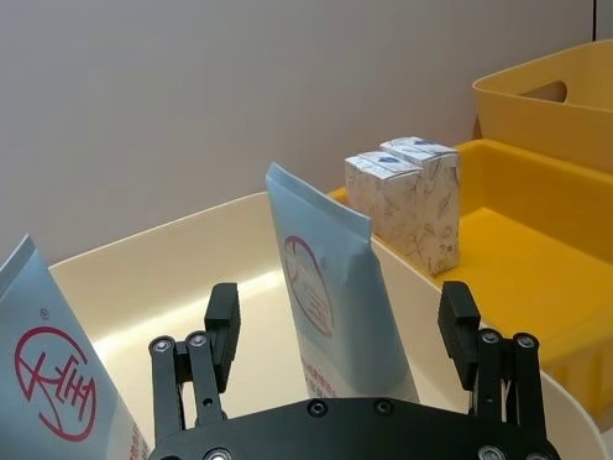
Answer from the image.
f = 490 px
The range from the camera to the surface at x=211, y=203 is 418 millimeters.
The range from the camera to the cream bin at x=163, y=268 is 411 millimeters.
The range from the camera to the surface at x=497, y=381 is 144 millimeters.
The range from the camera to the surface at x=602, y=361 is 231 millimeters.
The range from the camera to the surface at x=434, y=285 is 265 millimeters.
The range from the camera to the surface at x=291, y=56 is 397 millimeters.
